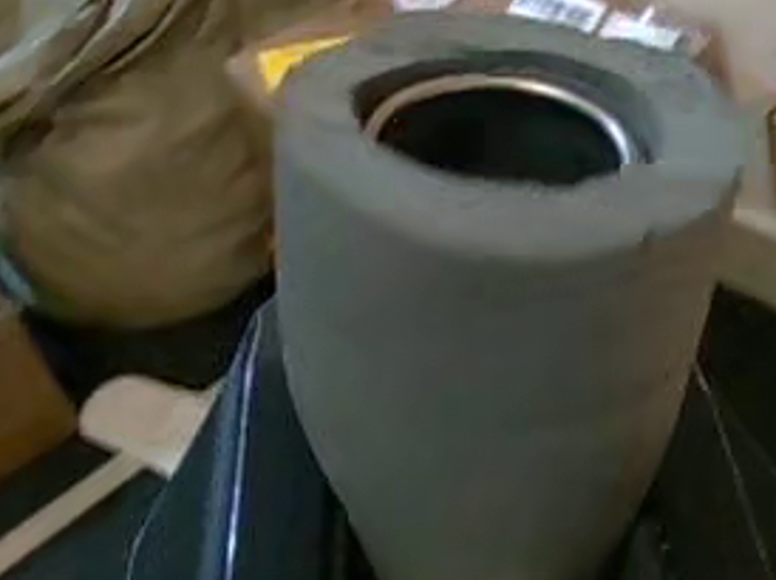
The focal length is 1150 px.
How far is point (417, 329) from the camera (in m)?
0.06
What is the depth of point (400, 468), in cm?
6.7
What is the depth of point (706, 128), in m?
0.07
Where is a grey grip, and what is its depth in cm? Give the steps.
Pixel: (482, 476)
Opposite edges: (290, 374), (657, 461)
Size in pixels = √((657 - 290)² + (461 - 374)²) = 377 px
Physical size ≈ 2.3 cm
Depth = focal length · physical size / size in pixels = 1150 · 2.3 / 377 = 7.0 cm
